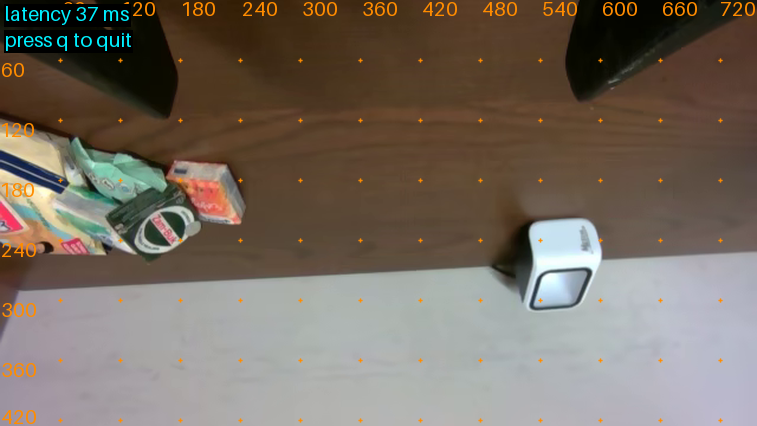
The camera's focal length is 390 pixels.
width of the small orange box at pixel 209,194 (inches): 1.9
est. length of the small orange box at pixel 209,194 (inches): 3.2
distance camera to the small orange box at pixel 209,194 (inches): 14.3
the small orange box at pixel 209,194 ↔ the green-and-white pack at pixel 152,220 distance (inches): 2.1
